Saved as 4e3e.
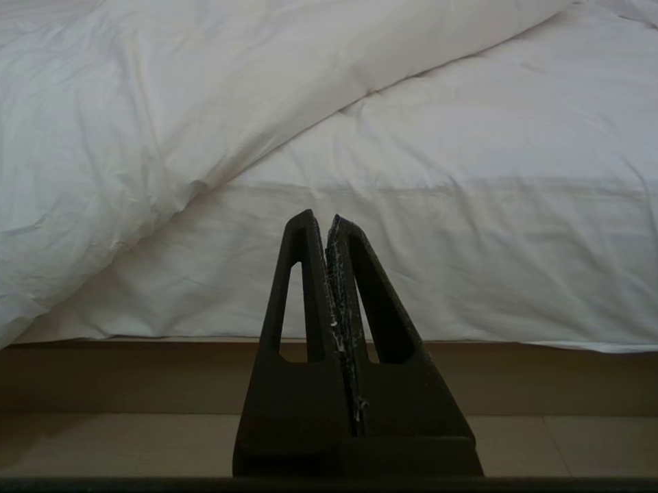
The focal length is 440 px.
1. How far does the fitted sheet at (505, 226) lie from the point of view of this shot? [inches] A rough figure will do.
20 inches
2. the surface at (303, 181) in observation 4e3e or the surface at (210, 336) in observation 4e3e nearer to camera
The surface at (303, 181) in observation 4e3e
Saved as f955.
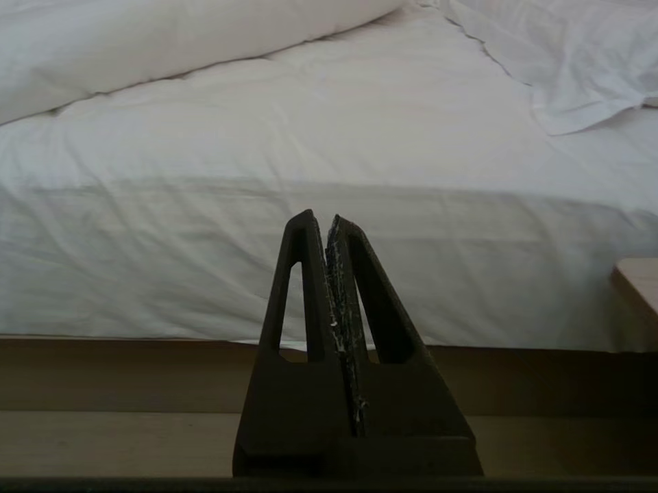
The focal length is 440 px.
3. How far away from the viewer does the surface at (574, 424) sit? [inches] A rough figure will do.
34 inches
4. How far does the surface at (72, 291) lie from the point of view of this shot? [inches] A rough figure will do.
20 inches
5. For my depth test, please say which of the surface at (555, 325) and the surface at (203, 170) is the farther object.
The surface at (555, 325)
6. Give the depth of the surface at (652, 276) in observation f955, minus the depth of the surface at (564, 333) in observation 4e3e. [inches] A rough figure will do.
-5 inches
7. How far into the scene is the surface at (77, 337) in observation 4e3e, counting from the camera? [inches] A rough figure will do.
22 inches
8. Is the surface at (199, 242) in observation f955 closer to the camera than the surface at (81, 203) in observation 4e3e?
Nope
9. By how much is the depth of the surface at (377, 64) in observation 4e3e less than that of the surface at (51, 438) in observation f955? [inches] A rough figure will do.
8 inches
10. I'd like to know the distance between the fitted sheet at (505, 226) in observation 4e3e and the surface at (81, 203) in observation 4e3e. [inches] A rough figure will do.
17 inches
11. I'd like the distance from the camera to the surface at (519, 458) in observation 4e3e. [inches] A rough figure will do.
32 inches
